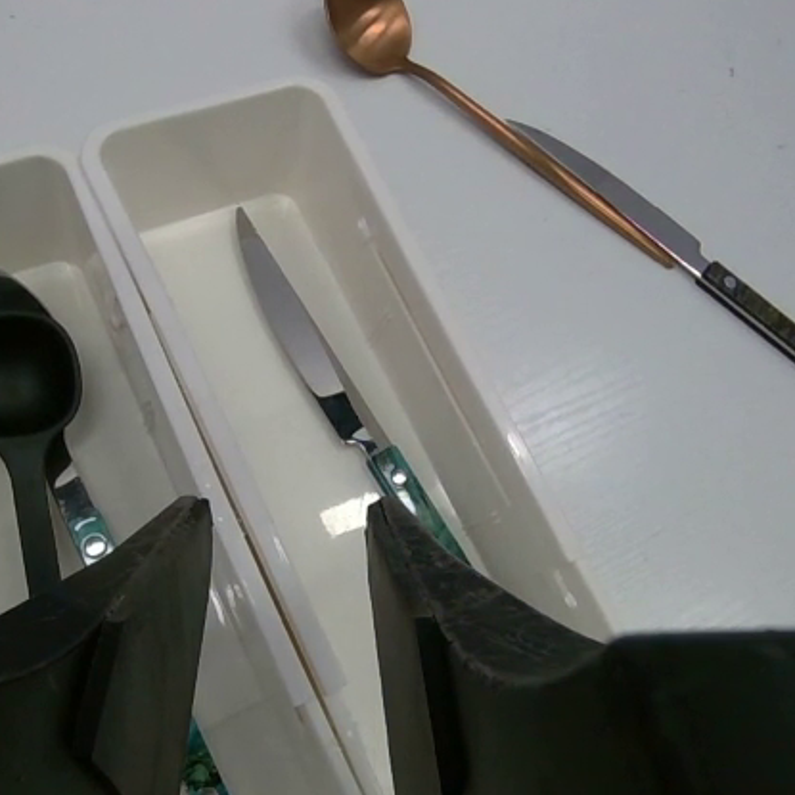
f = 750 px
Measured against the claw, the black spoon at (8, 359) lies left.
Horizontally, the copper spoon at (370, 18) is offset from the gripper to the right.
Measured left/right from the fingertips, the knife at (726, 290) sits 20.0 cm right.
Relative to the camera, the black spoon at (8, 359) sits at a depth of 25.8 cm.
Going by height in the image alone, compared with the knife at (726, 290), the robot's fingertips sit lower.
